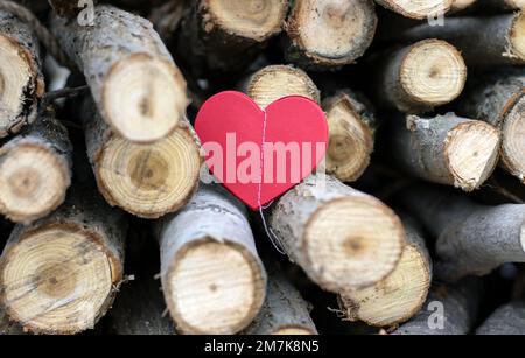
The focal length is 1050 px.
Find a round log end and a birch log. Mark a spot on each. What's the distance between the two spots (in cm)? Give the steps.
Round log end: at (149, 174), depth ≈ 70.8 cm
Birch log: at (210, 266), depth ≈ 67.3 cm
Offset in the image plane ≈ 7.3 cm
Depth offset = 70.8 − 67.3 = 3.5 cm
Straight-line distance = √(offset in the image plane² + depth offset²) = √(7.3² + 3.5²) = 8.1 cm
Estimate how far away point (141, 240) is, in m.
0.864
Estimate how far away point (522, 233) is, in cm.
74.9
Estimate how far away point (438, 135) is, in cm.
78.3
